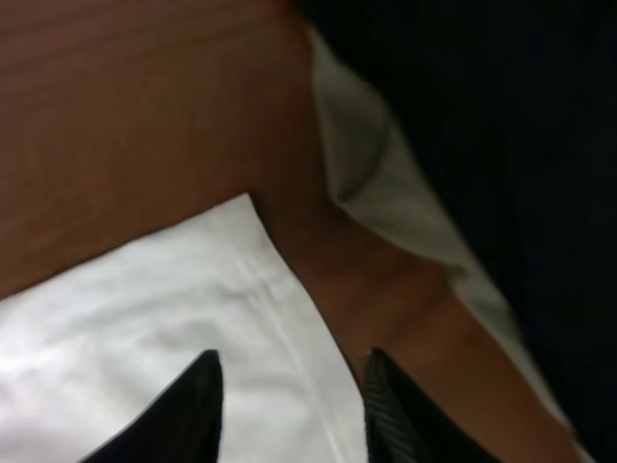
Could you work out how far sideways the hand must move to line up with the white cloth at x=26, y=378?
=> left: 12.9 cm
Determine if the end effector, advanced 20 cm along its pointing direction, would still be short of the white cloth at x=26, y=378.
=> no
